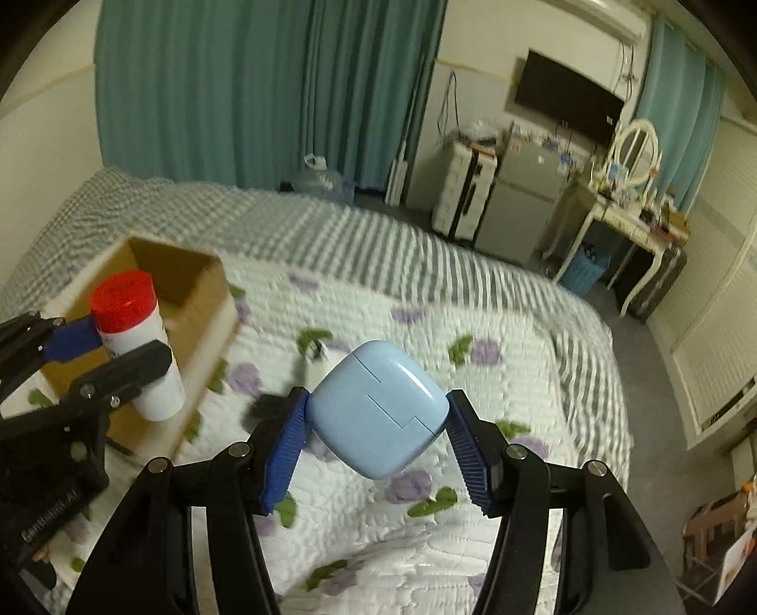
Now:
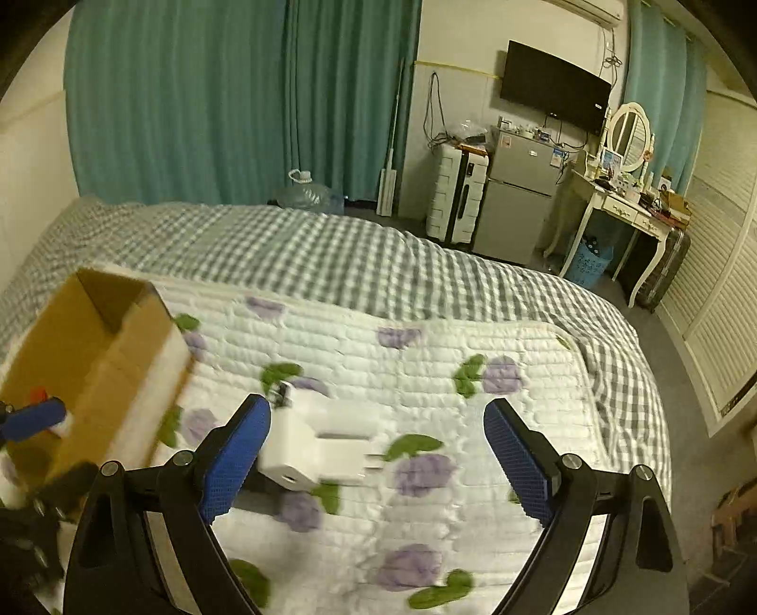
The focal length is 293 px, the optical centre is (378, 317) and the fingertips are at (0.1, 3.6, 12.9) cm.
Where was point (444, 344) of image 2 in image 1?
[443, 324]
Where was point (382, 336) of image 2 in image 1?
[396, 313]
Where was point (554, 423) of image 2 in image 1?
[524, 392]
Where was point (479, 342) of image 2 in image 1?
[470, 325]
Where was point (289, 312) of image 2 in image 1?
[324, 289]
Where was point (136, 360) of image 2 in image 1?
[203, 317]
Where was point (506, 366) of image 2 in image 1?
[490, 345]
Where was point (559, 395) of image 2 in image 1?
[530, 372]
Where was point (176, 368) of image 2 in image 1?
[226, 328]
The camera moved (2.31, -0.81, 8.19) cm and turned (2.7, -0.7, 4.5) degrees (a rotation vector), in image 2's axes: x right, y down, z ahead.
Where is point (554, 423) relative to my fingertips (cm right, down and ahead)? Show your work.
In image 1: (524, 392)
Lens distortion: too large to triangulate
Depth ≈ 21.2 cm
Right of the camera ≈ 15.6 cm
Down from the camera ≈ 9.4 cm
From the fingertips = (right, down, depth) − fingertips = (15.6, 9.4, 21.2) − (0.1, 3.6, 12.9) = (15.5, 5.8, 8.3) cm
Between the fingers? no
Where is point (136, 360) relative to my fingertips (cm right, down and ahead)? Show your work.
In image 1: (203, 317)
Lens distortion: too large to triangulate
Depth ≈ 17.1 cm
Right of the camera ≈ -19.2 cm
Down from the camera ≈ 3.4 cm
From the fingertips = (right, down, depth) − fingertips = (-19.2, 3.4, 17.1) − (0.1, 3.6, 12.9) = (-19.3, -0.2, 4.2) cm
Between the fingers? no
